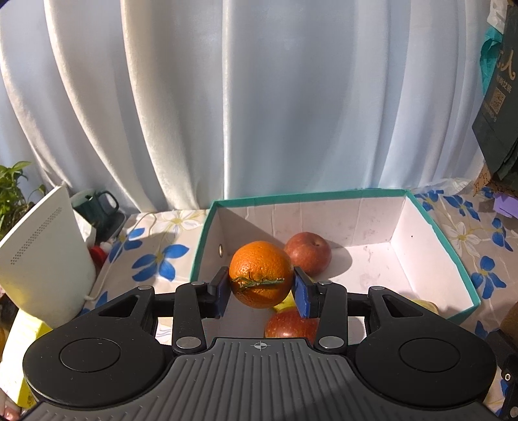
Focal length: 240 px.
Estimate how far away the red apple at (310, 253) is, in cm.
32.7
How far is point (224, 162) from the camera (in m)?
0.417
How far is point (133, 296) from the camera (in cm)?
8.4
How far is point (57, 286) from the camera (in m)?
0.268
